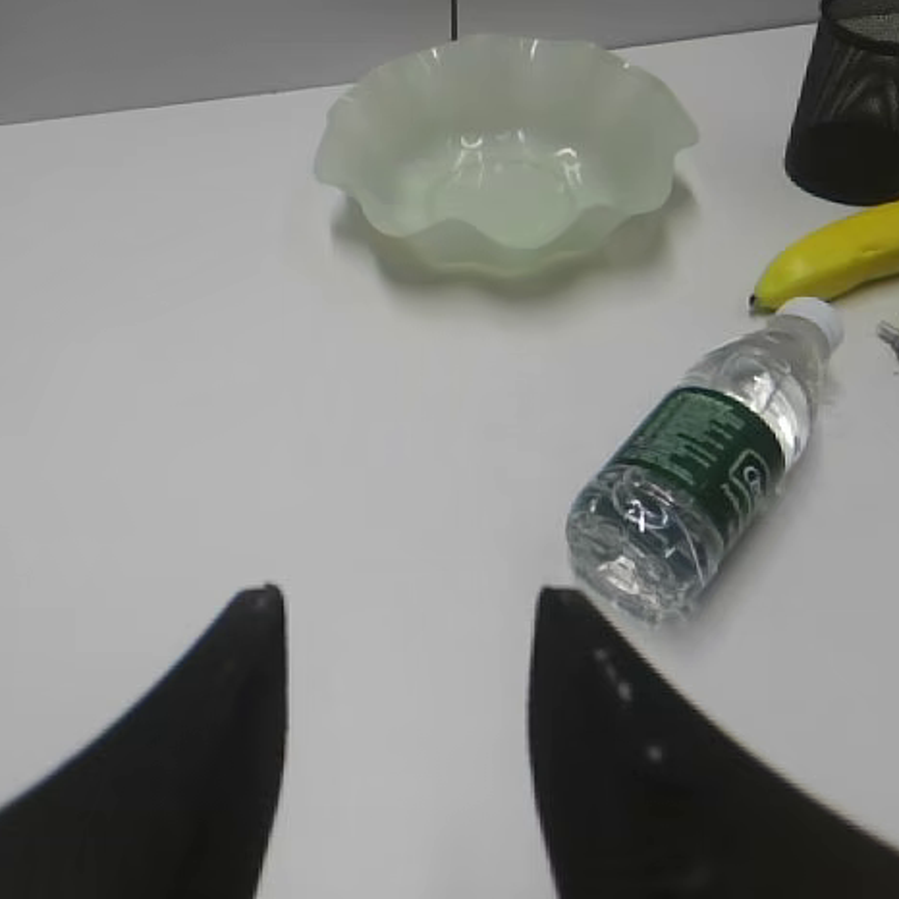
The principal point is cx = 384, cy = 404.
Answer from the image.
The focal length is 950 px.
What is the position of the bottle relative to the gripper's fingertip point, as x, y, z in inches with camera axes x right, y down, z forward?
(3.9, 0.5, 9.4)
